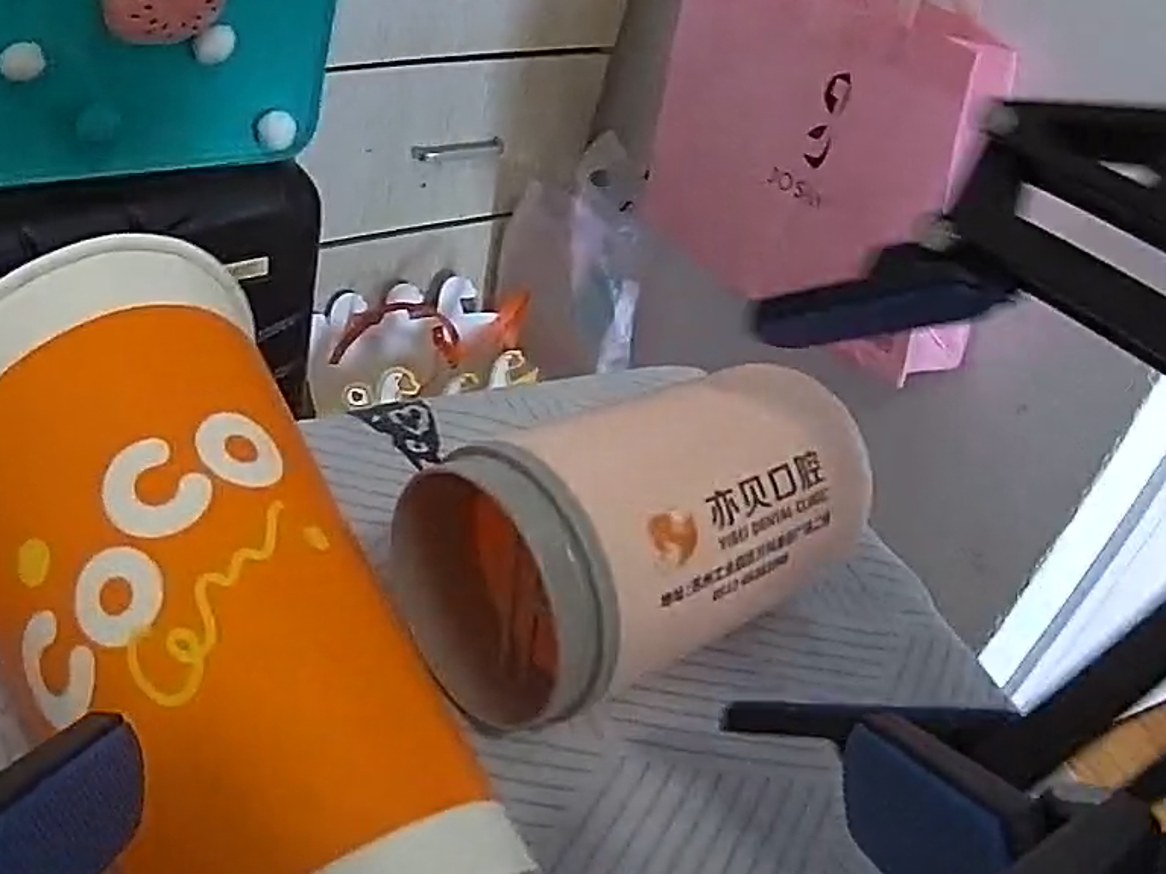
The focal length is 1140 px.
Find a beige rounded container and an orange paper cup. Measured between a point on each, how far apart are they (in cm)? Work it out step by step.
Beige rounded container: pixel (574, 554), depth ≈ 21.4 cm
Orange paper cup: pixel (135, 519), depth ≈ 17.7 cm
Offset in the image plane ≈ 7.4 cm
Depth offset = 21.4 - 17.7 = 3.7 cm
Distance = √(offset in the image plane² + depth offset²) = √(7.4² + 3.7²) = 8.3 cm
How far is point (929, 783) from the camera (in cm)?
11.6
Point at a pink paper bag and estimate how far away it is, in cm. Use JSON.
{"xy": [828, 94], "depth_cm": 80.1}
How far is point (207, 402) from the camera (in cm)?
19.3
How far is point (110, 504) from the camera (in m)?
0.178
